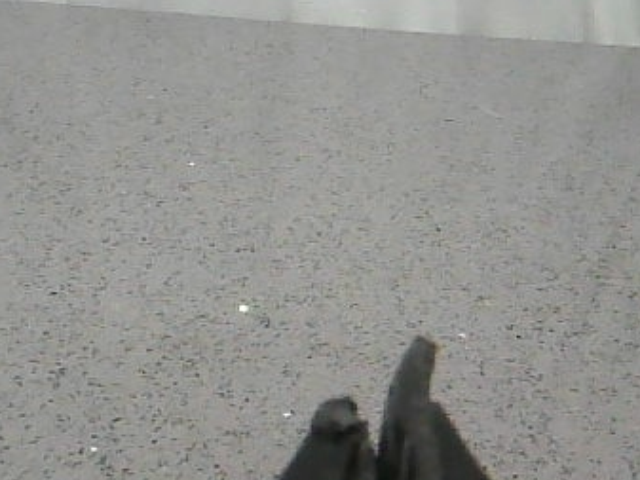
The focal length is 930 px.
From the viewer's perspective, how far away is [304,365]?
15.55 inches

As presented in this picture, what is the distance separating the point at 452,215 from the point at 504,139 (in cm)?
11.9

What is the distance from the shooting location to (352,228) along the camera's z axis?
49.6 cm

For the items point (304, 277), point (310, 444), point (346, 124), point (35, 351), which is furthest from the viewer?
point (346, 124)

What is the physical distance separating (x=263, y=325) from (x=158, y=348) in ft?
0.15

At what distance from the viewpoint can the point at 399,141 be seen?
597mm

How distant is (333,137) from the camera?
598 mm

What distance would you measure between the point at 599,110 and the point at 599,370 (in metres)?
0.31

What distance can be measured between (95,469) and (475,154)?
1.095 feet

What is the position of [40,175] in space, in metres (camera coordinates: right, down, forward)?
(-0.154, -0.036, 0.533)

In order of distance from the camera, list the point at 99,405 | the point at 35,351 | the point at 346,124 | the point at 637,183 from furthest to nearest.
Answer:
the point at 346,124
the point at 637,183
the point at 35,351
the point at 99,405

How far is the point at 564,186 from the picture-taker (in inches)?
21.75

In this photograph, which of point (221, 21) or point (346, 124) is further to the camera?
point (221, 21)

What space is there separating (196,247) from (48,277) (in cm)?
7.1

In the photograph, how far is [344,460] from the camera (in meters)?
0.10

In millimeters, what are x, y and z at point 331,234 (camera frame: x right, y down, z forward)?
(6, -3, 492)

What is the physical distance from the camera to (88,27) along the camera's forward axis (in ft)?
2.46

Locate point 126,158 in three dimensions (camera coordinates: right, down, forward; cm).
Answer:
(-11.3, -4.8, 55.7)

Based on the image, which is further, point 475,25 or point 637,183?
point 475,25

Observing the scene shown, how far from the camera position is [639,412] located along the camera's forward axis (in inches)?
14.75

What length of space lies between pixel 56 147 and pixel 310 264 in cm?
19.3

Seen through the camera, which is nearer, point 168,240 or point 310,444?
point 310,444

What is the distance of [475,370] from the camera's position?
1.296 feet
